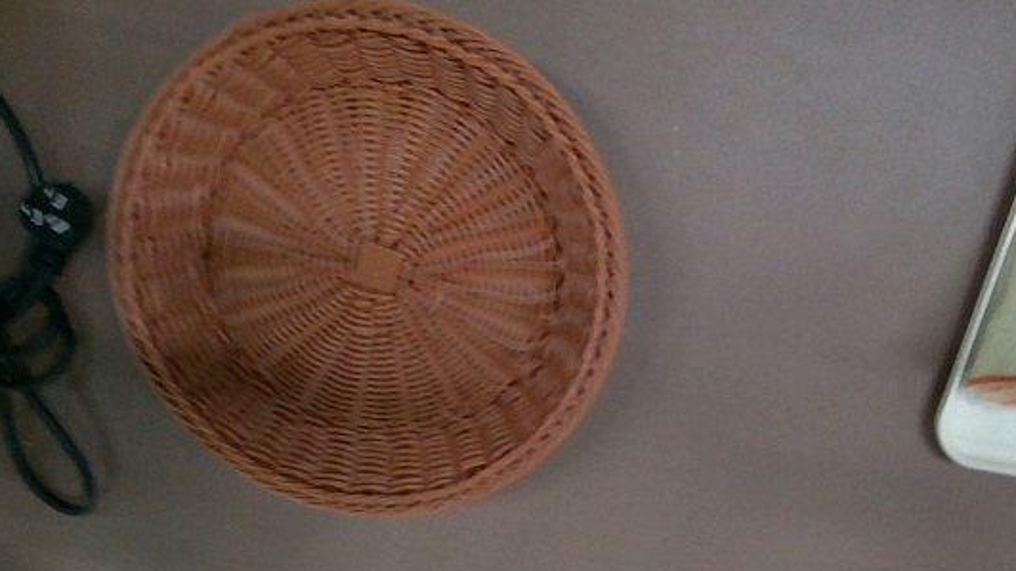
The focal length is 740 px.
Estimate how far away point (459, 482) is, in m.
0.46
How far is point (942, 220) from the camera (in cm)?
45.8
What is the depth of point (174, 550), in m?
0.53
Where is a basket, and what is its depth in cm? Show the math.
Location: (369, 251)
Edges: (111, 255), (625, 255)
Span in pixels = 625 - 111 = 514 px
Physical span: about 29.2 cm
Distance = focal length * physical span / span in pixels = 740 * 29.2 / 514 = 42.0 cm
